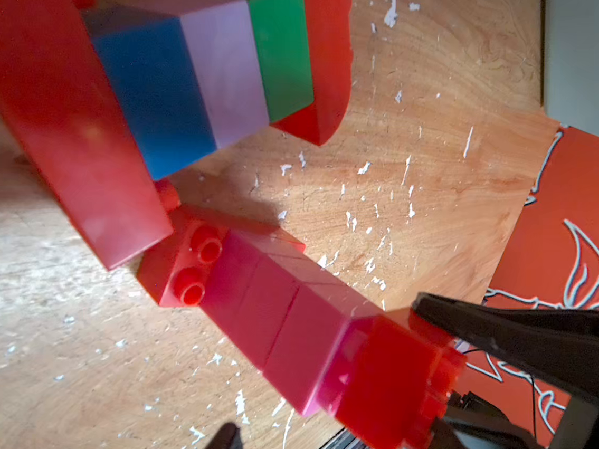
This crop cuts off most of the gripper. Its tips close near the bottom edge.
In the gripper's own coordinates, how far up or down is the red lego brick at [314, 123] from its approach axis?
Up 6.5 centimeters

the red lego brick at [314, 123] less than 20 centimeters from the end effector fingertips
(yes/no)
Yes

